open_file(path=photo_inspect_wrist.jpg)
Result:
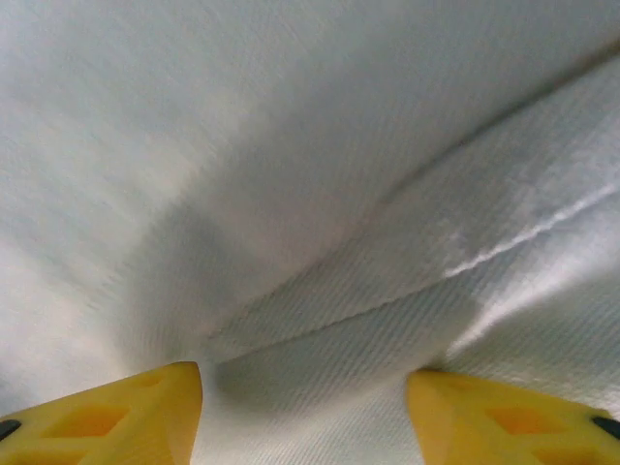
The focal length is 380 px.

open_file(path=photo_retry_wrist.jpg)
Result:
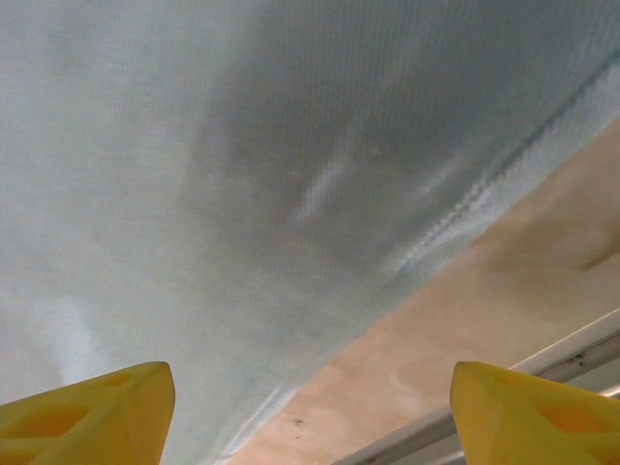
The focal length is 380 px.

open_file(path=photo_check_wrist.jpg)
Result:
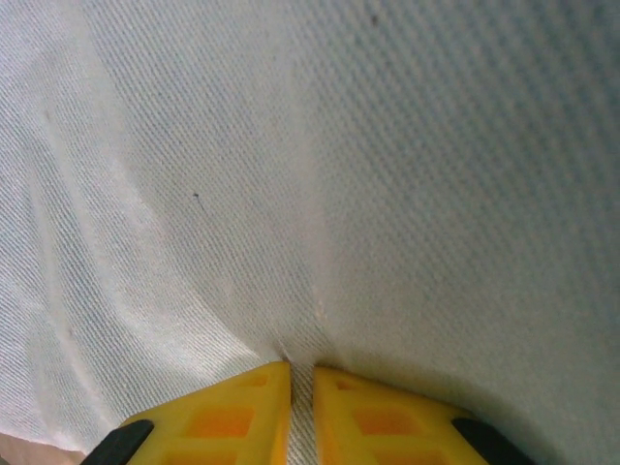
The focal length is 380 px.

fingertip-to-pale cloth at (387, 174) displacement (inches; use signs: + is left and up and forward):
[-0.4, +2.2, -0.6]
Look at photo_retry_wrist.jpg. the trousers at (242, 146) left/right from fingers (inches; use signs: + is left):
+0.7
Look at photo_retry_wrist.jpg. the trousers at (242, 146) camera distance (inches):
4.1
